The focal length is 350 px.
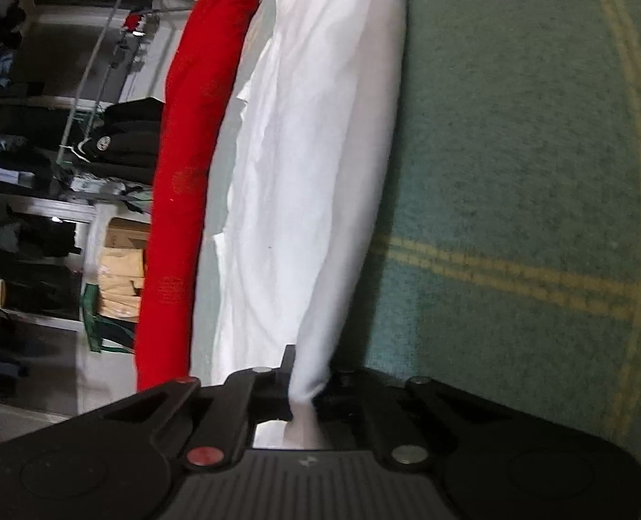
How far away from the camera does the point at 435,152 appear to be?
0.332 ft

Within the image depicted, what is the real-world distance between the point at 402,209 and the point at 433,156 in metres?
0.021

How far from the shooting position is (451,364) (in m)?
0.092

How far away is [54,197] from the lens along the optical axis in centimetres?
137.0

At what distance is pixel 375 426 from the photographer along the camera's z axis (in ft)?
0.234

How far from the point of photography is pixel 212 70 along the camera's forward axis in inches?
23.66

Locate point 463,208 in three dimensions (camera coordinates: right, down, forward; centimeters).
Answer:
(4.0, -1.5, 9.1)

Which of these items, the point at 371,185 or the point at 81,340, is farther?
the point at 81,340

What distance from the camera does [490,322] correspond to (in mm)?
82

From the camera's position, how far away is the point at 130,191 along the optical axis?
5.549 ft

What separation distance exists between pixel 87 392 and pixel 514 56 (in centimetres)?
276.8

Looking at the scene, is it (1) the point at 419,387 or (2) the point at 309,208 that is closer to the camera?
(1) the point at 419,387

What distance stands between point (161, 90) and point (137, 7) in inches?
28.21

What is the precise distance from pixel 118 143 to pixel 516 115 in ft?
5.056

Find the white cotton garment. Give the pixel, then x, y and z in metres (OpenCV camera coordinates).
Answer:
(312, 167), at (-0.004, -0.043, 0.158)

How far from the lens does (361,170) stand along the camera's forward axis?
0.374ft

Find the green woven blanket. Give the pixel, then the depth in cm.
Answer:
(522, 167), 7.2 cm

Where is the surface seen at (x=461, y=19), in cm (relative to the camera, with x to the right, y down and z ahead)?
(4.7, -7.9, 8.7)

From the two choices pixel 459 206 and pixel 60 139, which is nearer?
pixel 459 206
